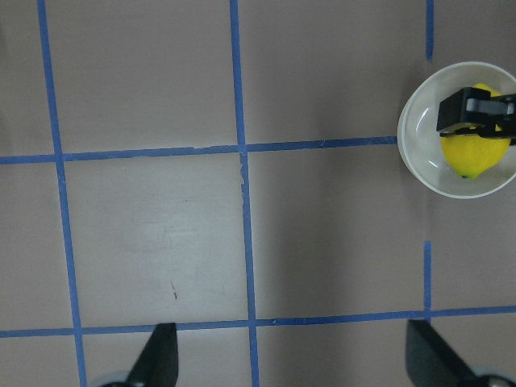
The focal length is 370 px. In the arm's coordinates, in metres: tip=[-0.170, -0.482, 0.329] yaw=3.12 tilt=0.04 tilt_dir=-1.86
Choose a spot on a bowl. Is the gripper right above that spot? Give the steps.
Bowl: pixel (418, 136)
Where the gripper would land: (269, 218)
Offset right in the picture ~ 0.193 m
Offset up in the picture ~ 0.104 m
Picture right, in the arm's axes = (cos(yaw), sin(yaw)) = (cos(3.12), sin(3.12)) = (-1.000, 0.022)
Picture up, in the arm's axes = (-sin(yaw), cos(yaw)) = (-0.022, -1.000)
Move = offset right * picture right + offset up * picture up = 0.193 * (-1.000, 0.022) + 0.104 * (-0.022, -1.000) = (-0.195, -0.100) m
Target = tip + move = (-0.170, -0.482) + (-0.195, -0.100) = (-0.365, -0.582) m
Length of the move = sqrt((-0.195)**2 + (-0.100)**2) = 0.219 m
Lined up (within 0.02 m)? 0.219 >= 0.02, so no
